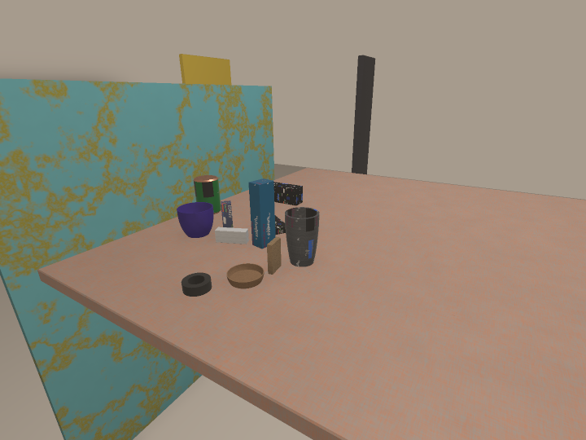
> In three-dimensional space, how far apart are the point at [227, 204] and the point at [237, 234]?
Around 8 cm.
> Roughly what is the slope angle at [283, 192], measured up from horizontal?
Around 90 deg.
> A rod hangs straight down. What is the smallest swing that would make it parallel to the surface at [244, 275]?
Around 90 deg.
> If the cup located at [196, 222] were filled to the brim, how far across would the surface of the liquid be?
Around 9 cm.
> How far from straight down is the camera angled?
Around 69 deg.
